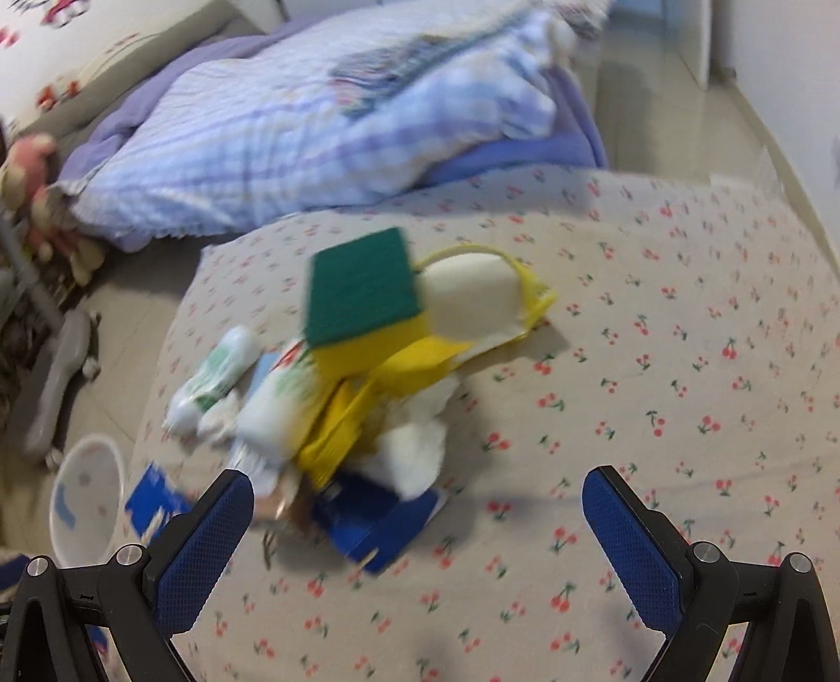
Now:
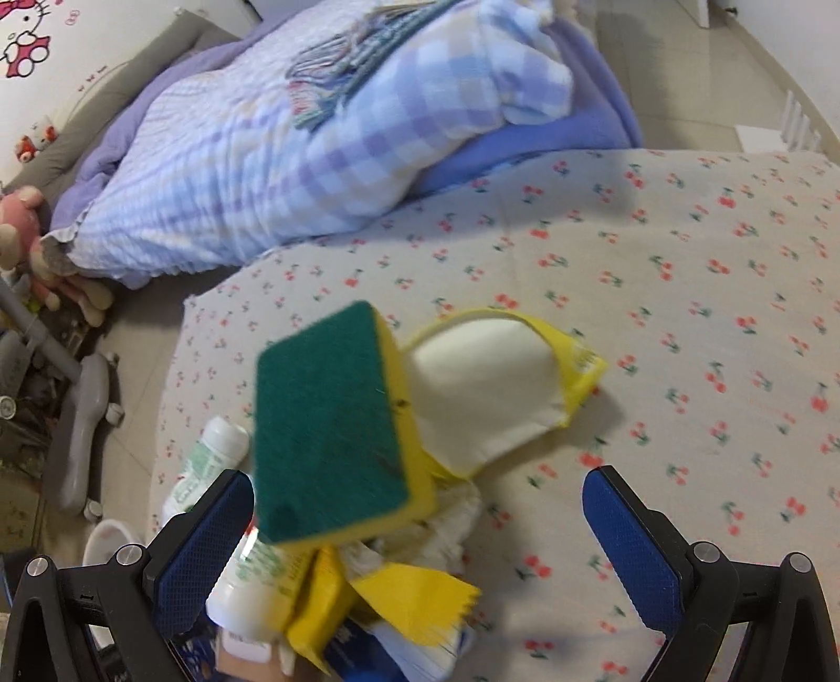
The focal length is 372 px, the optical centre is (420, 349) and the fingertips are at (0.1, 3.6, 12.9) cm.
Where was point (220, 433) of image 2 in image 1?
[239, 337]
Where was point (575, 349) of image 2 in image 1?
[536, 281]
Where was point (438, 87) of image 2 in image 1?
[457, 101]
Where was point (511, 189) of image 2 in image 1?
[498, 187]
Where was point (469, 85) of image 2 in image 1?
[479, 104]
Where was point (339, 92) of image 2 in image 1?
[379, 93]
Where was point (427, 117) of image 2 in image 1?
[446, 122]
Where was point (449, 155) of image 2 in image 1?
[456, 155]
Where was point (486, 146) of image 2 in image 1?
[485, 153]
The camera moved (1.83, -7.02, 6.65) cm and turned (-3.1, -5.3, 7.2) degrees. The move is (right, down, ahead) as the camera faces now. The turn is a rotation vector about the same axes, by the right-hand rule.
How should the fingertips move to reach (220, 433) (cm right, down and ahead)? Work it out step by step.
Same point in image 1: (239, 337)
Lens distortion: too large to triangulate
Depth by eye ≈ 23.9 cm
Right of the camera ≈ -14.6 cm
Down from the camera ≈ 6.1 cm
From the fingertips = (right, down, depth) − fingertips = (-14.6, 6.1, 23.9) − (0.1, 3.6, 12.9) = (-14.7, 2.5, 11.0) cm
Would the fingertips close on that exact spot? no
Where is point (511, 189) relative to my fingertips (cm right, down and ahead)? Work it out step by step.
Same point in image 1: (498, 187)
Lens distortion: too large to triangulate
Depth by eye ≈ 26.6 cm
Right of the camera ≈ 7.2 cm
Down from the camera ≈ -12.6 cm
From the fingertips = (right, down, depth) − fingertips = (7.2, -12.6, 26.6) − (0.1, 3.6, 12.9) = (7.1, -16.2, 13.7) cm
Would the fingertips close on that exact spot? no
